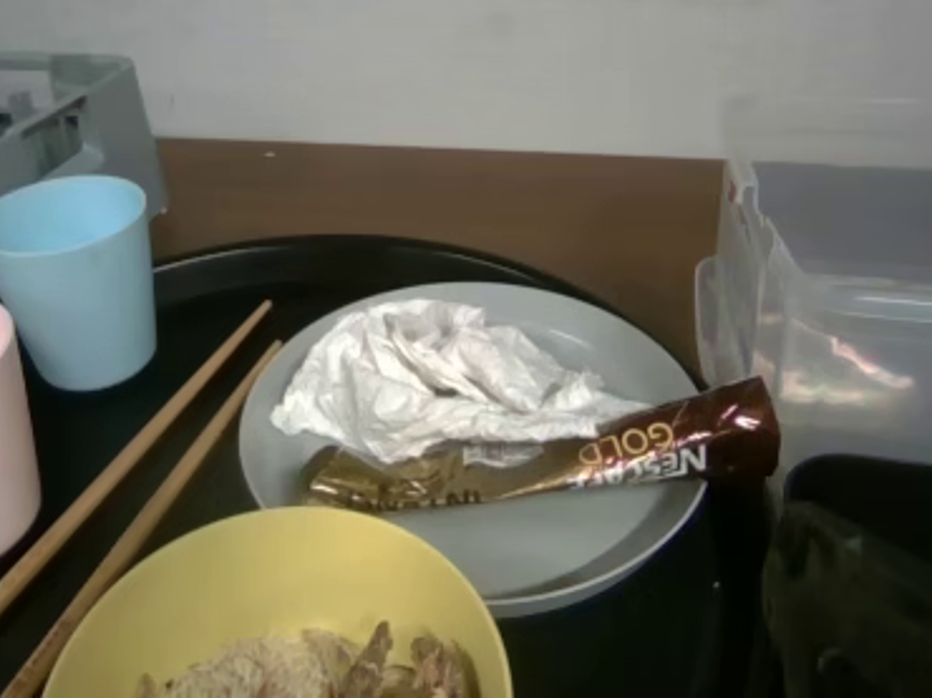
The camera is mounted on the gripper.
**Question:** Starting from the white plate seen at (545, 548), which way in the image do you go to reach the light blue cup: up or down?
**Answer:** up

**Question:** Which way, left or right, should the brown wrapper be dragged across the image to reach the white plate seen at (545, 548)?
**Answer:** left

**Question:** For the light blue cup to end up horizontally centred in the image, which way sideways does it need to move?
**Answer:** right

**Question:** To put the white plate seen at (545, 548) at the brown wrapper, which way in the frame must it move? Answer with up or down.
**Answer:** up

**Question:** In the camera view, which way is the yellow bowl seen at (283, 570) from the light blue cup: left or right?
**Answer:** right

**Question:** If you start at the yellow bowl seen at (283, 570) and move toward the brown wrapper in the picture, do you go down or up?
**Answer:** up

